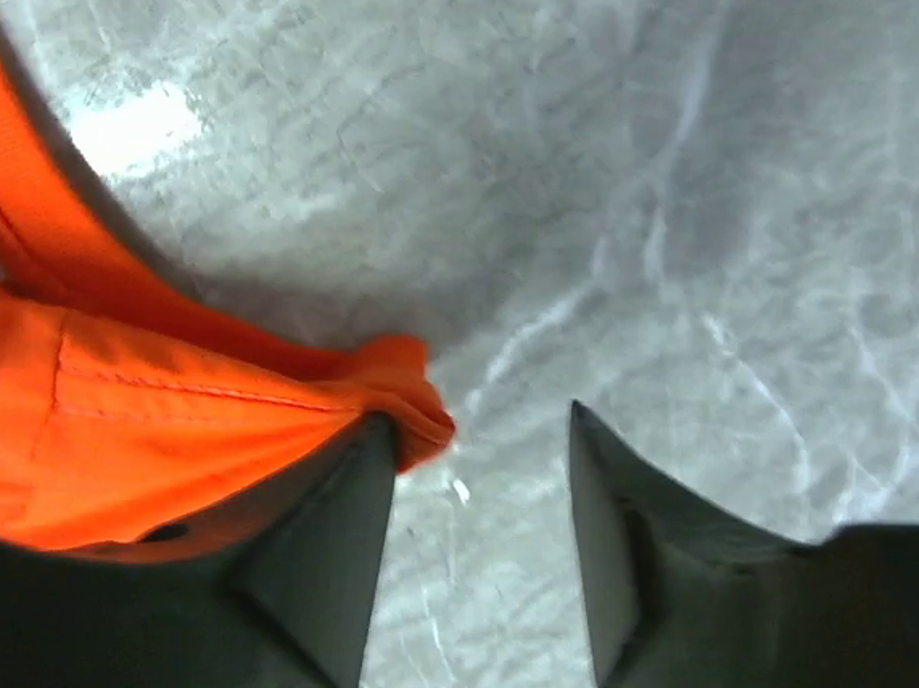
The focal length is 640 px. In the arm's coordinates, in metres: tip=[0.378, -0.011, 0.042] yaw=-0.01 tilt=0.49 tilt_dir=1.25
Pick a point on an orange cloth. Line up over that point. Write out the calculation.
Orange cloth: pixel (134, 405)
Where the gripper would land: (467, 364)
Offset right in the picture ≈ -0.080 m
Offset up in the picture ≈ 0.005 m, ignoring height (the point only appears below the landing spot because of the viewpoint)
Picture right, in the arm's axes = (cos(yaw), sin(yaw)) = (cos(-0.01), sin(-0.01)) = (1.000, -0.010)
Picture up, in the arm's axes = (-sin(yaw), cos(yaw)) = (0.010, 1.000)
Move = offset right * picture right + offset up * picture up = -0.080 * (1.000, -0.010) + 0.005 * (0.010, 1.000) = (-0.080, 0.006) m
New position = tip + move = (0.378, -0.011) + (-0.080, 0.006) = (0.298, -0.005) m
Distance to move = sqrt((-0.080)^2 + 0.006^2) = 0.080 m
Lined up already (within 0.02 m)? 0.080 >= 0.02, so no
